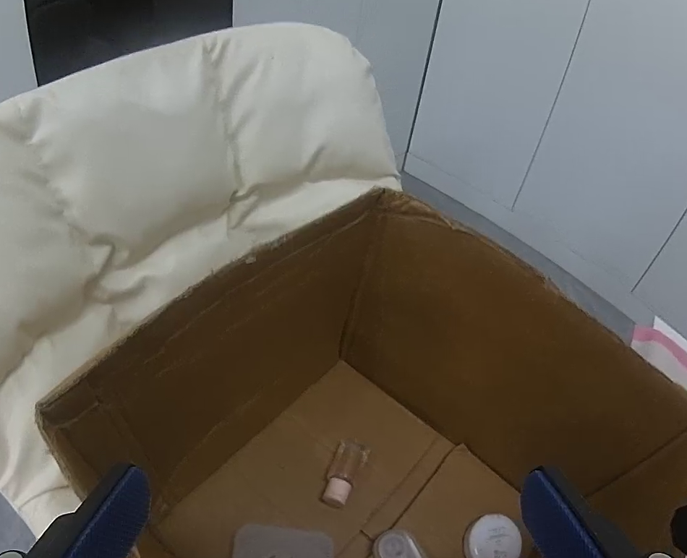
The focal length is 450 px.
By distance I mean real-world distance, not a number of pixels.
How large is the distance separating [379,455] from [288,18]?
855 millimetres

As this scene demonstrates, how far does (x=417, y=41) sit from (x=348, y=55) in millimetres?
955

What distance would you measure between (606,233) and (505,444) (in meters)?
1.066

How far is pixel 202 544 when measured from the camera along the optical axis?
1.005ft

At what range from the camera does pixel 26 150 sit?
252mm

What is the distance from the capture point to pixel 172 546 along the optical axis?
0.299 metres

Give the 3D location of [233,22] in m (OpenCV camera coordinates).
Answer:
(-0.202, -0.499, 0.735)

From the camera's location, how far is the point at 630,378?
25.3 cm

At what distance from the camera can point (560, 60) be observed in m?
1.016

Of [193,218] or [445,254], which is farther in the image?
[193,218]

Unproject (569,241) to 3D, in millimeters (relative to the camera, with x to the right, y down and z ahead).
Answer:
(706, -138, 1270)

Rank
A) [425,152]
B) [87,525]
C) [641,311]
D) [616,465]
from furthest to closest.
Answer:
1. [425,152]
2. [641,311]
3. [616,465]
4. [87,525]

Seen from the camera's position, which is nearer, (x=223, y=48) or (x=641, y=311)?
(x=223, y=48)

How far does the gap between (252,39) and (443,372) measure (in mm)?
353

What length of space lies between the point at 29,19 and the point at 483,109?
1.207 m

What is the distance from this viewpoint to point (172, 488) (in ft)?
1.044

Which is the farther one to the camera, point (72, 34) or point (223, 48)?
point (72, 34)

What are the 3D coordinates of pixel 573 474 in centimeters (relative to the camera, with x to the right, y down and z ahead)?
(20.3, 16.3, 32.1)

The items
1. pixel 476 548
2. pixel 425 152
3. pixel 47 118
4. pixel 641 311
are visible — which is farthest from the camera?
pixel 425 152

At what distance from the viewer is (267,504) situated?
1.126 ft

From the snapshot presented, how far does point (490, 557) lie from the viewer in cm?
31.6

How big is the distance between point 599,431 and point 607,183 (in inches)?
41.70

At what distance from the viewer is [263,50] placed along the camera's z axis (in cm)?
37.5
